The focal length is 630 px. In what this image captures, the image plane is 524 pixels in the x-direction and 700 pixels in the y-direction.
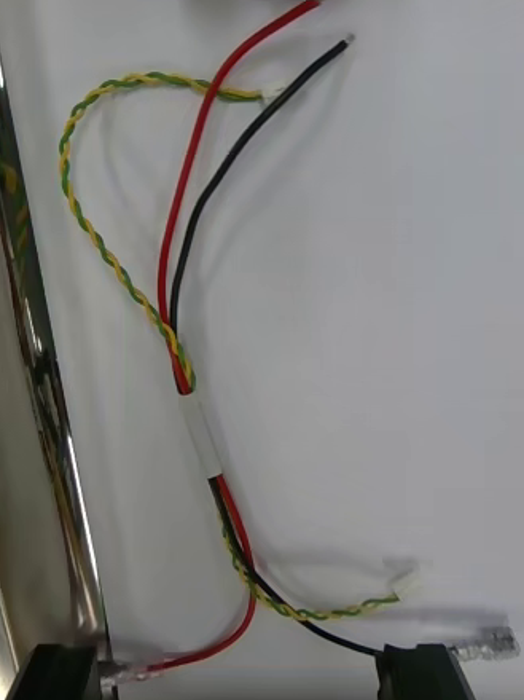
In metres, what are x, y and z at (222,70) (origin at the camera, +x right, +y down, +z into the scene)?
(-0.009, -0.061, 0.137)

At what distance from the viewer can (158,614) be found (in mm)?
184

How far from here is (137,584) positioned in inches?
7.12

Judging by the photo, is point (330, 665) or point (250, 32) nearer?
point (250, 32)

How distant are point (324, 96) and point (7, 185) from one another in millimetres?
75

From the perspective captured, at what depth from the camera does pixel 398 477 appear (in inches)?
6.43

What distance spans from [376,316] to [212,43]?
0.233 ft

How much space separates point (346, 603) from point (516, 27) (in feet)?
0.485

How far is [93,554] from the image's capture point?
0.179 m

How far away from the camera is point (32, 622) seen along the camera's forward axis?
0.160 metres

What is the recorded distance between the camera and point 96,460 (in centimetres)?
17.0

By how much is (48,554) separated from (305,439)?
0.075 m

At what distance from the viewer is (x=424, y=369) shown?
0.154m

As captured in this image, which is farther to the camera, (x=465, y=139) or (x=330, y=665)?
(x=330, y=665)

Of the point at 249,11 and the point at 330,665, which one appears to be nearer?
the point at 249,11

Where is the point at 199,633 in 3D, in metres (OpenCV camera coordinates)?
(-0.018, 0.084, 0.185)

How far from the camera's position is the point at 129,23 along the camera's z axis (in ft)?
0.448
